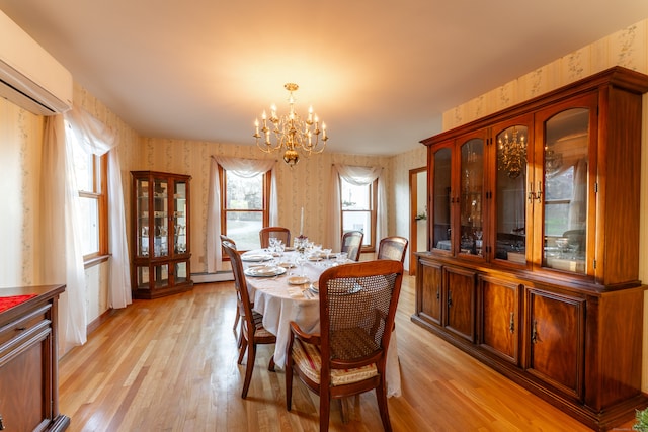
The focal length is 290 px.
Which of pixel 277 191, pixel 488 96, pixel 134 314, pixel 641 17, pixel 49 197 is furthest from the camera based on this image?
pixel 277 191

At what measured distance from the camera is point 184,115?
3594mm

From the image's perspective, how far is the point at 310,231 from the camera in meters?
5.64

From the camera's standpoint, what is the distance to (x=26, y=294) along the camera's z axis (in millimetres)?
1470

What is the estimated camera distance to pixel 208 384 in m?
2.12

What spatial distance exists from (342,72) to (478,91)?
4.69 ft

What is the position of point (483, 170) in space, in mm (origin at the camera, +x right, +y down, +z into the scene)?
(1438, -411, 2578)

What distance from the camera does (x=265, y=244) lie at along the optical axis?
404cm

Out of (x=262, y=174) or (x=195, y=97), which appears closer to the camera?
(x=195, y=97)

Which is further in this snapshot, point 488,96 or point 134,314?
point 134,314

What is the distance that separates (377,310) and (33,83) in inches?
99.1

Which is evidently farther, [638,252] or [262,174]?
[262,174]

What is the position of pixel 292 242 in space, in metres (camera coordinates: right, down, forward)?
(-0.58, 0.48, 5.23)

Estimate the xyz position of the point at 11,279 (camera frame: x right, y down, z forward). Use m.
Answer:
(-2.19, 0.45, 2.01)

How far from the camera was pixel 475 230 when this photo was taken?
2695 mm

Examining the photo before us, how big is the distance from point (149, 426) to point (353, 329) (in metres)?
1.35

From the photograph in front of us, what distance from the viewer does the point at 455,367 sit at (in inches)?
93.4

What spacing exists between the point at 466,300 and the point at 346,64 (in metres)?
2.34

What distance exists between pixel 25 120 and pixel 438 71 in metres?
3.28

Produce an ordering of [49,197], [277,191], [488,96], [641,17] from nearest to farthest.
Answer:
1. [641,17]
2. [49,197]
3. [488,96]
4. [277,191]

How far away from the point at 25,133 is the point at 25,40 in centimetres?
74

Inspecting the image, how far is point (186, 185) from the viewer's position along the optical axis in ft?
15.3

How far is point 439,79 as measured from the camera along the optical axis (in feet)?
8.52
